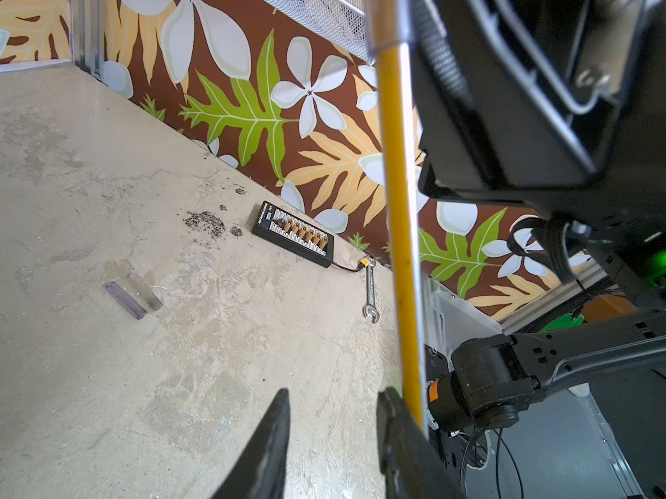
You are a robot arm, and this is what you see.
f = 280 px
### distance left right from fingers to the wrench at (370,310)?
Close to 5.8 cm to the right.

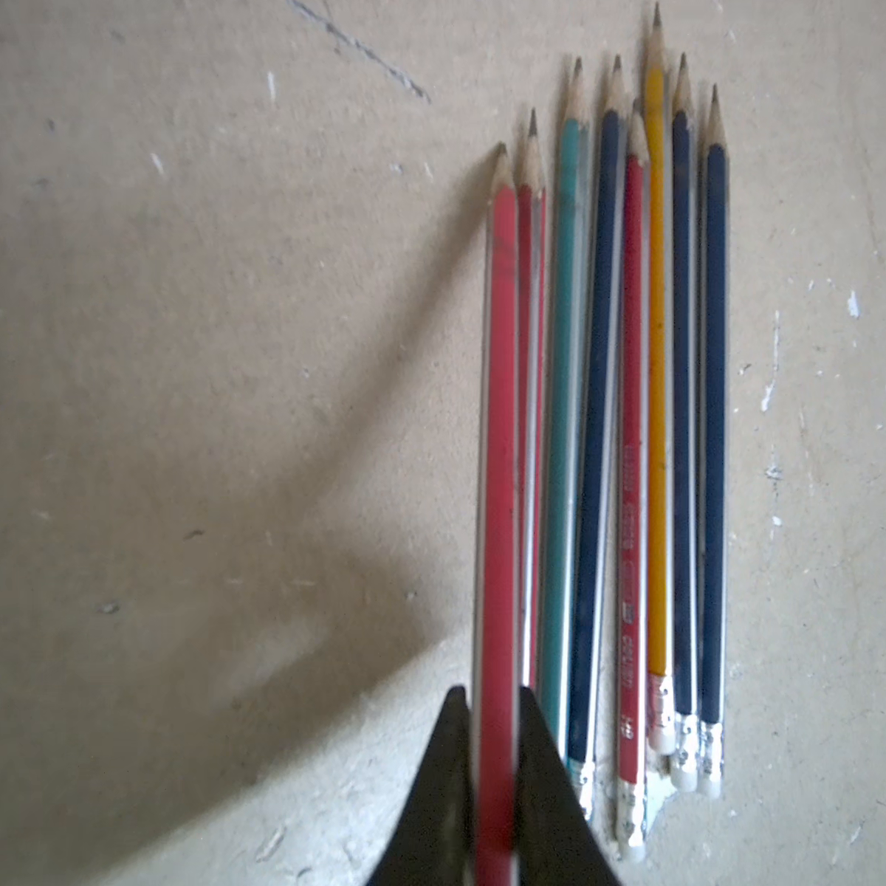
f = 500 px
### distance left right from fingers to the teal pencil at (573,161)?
Close to 2.1 cm to the right.

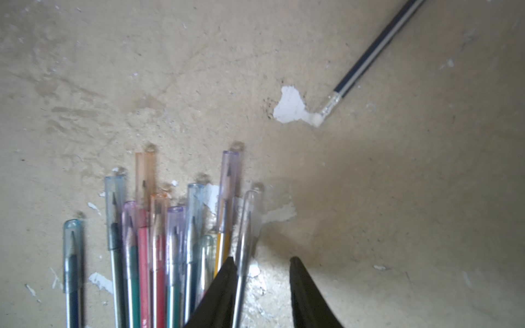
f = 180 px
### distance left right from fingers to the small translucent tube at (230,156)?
Close to 1.9 cm to the left.

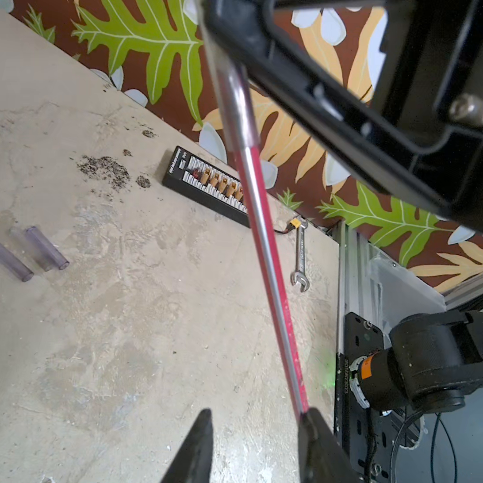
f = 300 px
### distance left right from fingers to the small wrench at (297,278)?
Close to 5.8 cm to the right.

